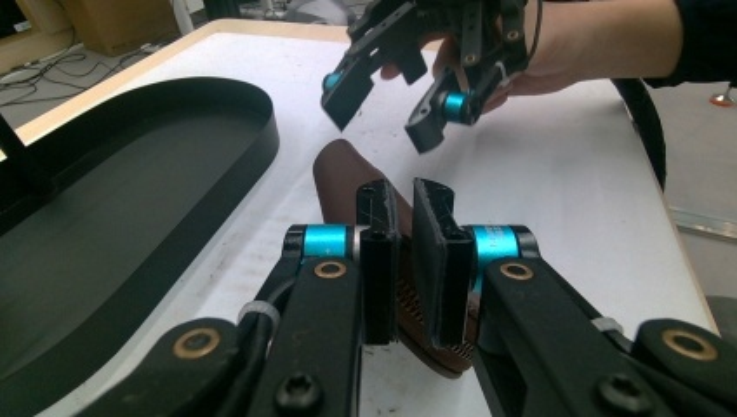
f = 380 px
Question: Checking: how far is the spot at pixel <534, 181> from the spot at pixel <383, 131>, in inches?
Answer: Estimated: 5.1 inches.

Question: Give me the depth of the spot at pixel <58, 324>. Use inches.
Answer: It's 7.8 inches away.

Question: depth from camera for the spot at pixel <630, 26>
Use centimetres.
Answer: Depth: 25.3 centimetres.

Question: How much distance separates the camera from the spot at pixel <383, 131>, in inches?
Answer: 12.8 inches from the camera.

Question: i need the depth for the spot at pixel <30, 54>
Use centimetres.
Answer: Somewhere near 205.8 centimetres.

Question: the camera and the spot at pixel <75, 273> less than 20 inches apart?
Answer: Yes

